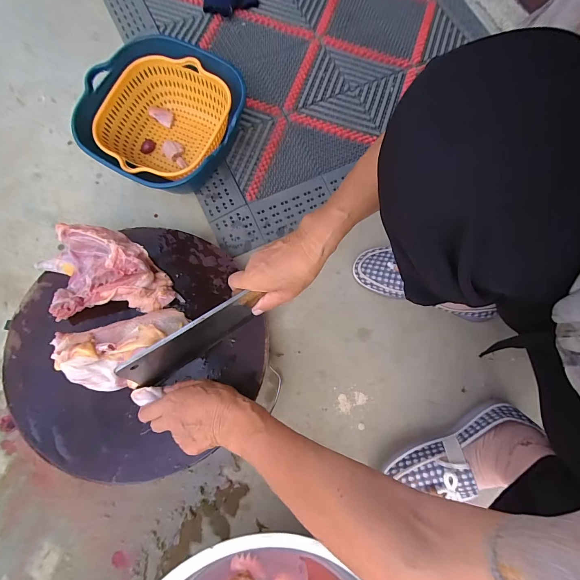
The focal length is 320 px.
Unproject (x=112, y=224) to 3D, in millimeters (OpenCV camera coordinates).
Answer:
(-315, -117, 566)

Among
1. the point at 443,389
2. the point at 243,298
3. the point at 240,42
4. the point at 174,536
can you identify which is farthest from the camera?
the point at 240,42

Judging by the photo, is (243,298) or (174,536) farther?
(174,536)

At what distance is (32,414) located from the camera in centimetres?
43.1

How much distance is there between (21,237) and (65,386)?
0.959ft

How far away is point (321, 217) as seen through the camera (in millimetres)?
356

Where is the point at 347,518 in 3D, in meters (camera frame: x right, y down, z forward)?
(0.043, 0.170, 0.236)

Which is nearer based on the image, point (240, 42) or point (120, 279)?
point (120, 279)

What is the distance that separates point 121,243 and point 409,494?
0.456 m

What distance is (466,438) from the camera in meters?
0.450

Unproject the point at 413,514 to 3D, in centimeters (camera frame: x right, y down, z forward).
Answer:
(8.9, 16.2, 22.9)

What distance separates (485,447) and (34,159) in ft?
2.885

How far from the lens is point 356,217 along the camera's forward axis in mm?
353

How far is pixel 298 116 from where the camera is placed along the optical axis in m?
0.623

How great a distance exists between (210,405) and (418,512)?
238 millimetres

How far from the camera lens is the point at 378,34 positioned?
27.52 inches

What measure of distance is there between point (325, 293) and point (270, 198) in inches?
7.80

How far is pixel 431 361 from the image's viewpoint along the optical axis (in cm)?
53.3

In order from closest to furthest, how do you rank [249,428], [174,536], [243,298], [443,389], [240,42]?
[249,428] → [243,298] → [174,536] → [443,389] → [240,42]

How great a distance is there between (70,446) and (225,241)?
0.370 meters

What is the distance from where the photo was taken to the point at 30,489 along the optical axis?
44.6cm

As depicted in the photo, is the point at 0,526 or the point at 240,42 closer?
the point at 0,526

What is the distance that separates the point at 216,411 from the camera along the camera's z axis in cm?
37.2
